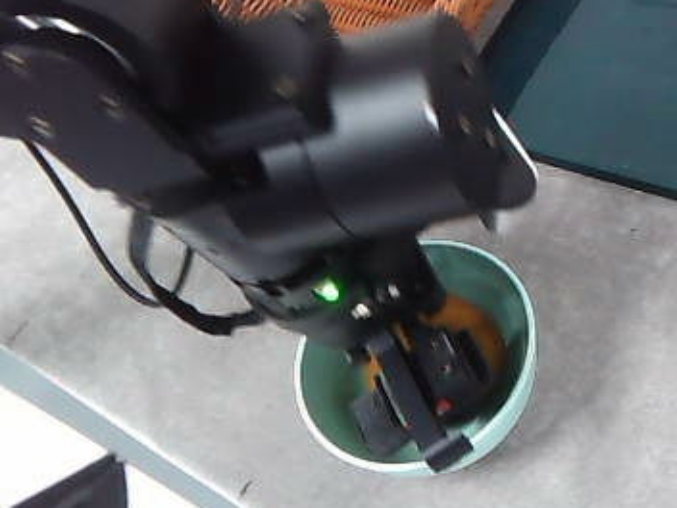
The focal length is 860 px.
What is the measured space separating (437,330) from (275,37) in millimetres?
155

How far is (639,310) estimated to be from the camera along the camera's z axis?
1.400ft

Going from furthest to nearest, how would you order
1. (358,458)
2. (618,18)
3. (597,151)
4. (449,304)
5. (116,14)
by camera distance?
(618,18) → (597,151) → (449,304) → (358,458) → (116,14)

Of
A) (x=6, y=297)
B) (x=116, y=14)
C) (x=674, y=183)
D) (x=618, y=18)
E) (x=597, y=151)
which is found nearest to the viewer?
(x=116, y=14)

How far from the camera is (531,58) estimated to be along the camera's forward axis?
21.34 inches

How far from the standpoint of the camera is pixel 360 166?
255 millimetres

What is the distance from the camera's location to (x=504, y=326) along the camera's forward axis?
42.4 cm

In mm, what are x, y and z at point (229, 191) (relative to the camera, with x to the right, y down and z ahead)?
(-33, -19, 273)

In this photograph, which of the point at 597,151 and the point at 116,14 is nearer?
the point at 116,14

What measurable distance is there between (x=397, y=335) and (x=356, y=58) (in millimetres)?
141

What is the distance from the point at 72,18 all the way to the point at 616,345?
0.30m

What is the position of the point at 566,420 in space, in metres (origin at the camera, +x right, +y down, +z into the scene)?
(0.111, 0.082, 0.413)

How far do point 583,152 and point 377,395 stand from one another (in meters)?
0.20

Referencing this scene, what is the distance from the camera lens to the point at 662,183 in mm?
450

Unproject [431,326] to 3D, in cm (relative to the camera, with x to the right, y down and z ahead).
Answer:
(4.0, 3.1, 37.2)

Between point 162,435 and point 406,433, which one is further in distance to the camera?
point 162,435

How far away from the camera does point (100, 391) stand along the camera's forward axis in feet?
1.79

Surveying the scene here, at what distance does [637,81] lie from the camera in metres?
0.50

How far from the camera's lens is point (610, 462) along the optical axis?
393mm

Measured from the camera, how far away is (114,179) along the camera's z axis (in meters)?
0.27

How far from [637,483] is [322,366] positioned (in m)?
0.16

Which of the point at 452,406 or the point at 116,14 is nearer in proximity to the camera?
the point at 116,14

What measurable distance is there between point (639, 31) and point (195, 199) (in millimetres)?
354
